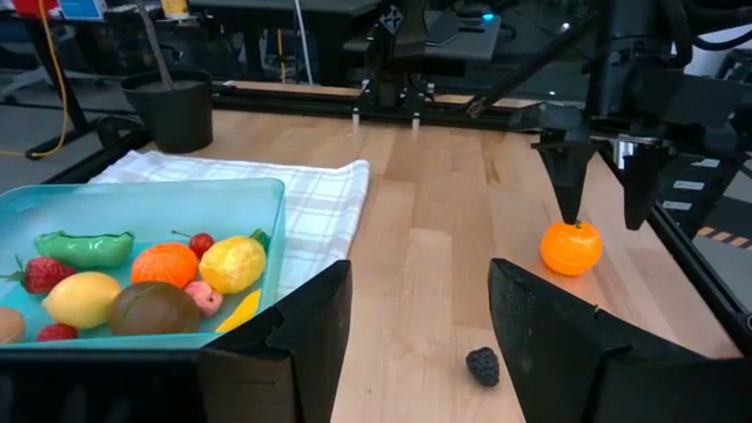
how far till the fingertips are even with the strawberry at 45,272
Use centimetres.
Answer:
18.7
how far till the fingertips are even with the green pea pod at 100,250
Use centimetres.
Answer:
21.5
how far till the fingertips are even with the lemon at 76,303
Use centimetres.
Answer:
14.5
how much do we translate the arm in the plane perpendicular to the gripper's axis to target the lemon at 76,303
Use centimetres.
Answer:
left: 23.8, then down: 10.3
How far across, left or right, is the green pea pod at 100,250 from the jaws? Use centimetres.
Answer:
left: 26.6
